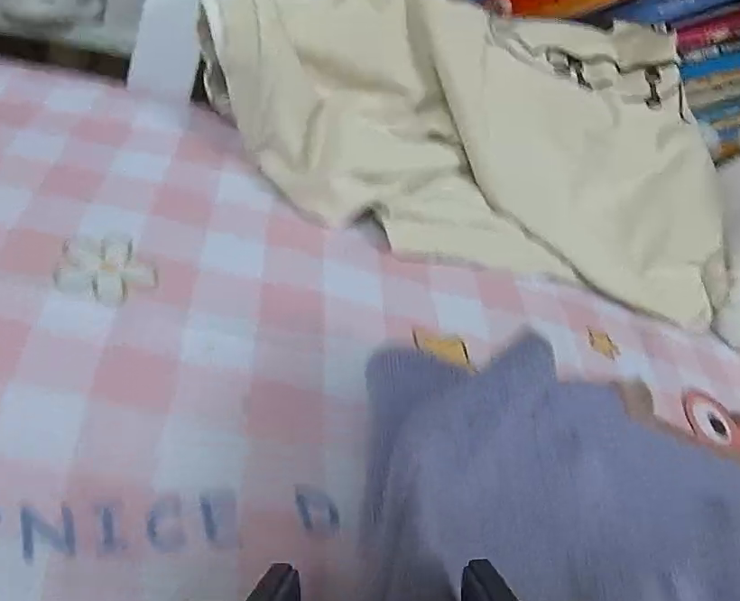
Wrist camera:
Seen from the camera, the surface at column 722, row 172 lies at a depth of forty centimetres.
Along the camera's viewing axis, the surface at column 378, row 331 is twenty-seven centimetres out.
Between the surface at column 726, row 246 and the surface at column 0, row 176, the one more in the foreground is the surface at column 0, row 176.
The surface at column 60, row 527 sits sixteen centimetres from the camera.
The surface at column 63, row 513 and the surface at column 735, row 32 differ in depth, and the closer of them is the surface at column 63, row 513.
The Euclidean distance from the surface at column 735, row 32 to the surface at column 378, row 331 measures thirty-six centimetres.
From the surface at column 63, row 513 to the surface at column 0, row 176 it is seventeen centimetres.
